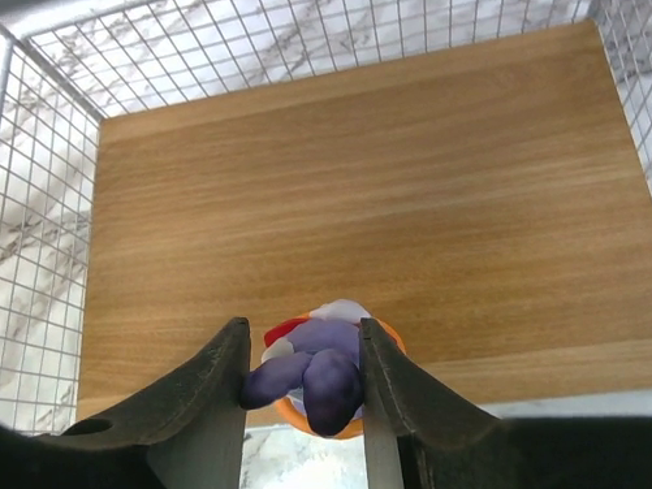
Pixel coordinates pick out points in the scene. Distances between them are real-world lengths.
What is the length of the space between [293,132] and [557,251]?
5.92 inches

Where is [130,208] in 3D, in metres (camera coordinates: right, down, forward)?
(-0.111, -0.020, 0.291)

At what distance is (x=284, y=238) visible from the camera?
0.265 m

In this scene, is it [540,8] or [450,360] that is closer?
[450,360]

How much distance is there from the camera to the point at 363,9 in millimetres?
325

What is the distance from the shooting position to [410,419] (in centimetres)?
7.8

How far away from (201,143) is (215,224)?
5.3 cm

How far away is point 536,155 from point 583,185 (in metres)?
0.026

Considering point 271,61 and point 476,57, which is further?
point 271,61

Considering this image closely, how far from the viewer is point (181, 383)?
0.317 ft

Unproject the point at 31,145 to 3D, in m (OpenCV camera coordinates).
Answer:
(-0.197, -0.067, 0.342)

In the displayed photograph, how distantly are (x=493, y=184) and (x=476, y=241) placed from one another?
3.1 cm

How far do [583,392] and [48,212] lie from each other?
1.035 feet

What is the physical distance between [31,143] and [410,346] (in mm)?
284

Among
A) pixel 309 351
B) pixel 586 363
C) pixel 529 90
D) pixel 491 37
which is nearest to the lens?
pixel 309 351

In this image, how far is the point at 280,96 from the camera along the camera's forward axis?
298mm

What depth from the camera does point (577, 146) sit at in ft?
0.820

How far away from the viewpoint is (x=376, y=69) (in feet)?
0.951

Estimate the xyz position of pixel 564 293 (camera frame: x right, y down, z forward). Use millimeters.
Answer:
(107, 22, 227)

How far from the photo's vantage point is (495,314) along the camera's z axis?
9.05 inches

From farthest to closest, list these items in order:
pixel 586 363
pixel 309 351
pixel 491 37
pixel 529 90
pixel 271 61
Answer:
1. pixel 271 61
2. pixel 491 37
3. pixel 529 90
4. pixel 586 363
5. pixel 309 351

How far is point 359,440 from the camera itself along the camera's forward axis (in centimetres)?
23.5

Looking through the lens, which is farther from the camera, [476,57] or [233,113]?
[233,113]
